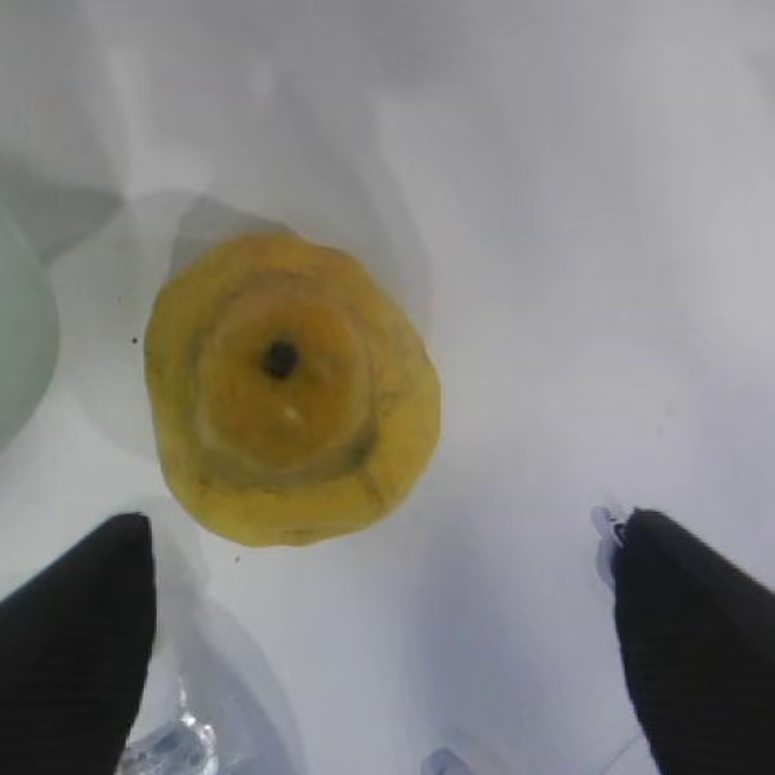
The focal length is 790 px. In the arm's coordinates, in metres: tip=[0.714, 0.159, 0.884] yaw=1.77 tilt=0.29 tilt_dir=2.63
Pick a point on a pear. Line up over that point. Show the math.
Pear: pixel (293, 389)
Spot straight below the gripper: (344, 485)
Offset right in the image ≈ -0.012 m
Offset up in the image ≈ 0.024 m
Image right, in the arm's axes = (cos(yaw), sin(yaw)) = (cos(1.77), sin(1.77)) = (-0.198, 0.980)
Image up, in the arm's axes = (-sin(yaw), cos(yaw)) = (-0.980, -0.198)
Move = offset right × image right + offset up × image up = -0.012 × (-0.198, 0.980) + 0.024 × (-0.980, -0.198) = (-0.021, -0.017) m
Goal = tip + move = (0.714, 0.159) + (-0.021, -0.017) = (0.693, 0.142) m
Length of the move = √((-0.021)² + (-0.017)²) = 0.027 m
Lined up to begin with (within 0.02 m)? 0.027 ≥ 0.02, so no
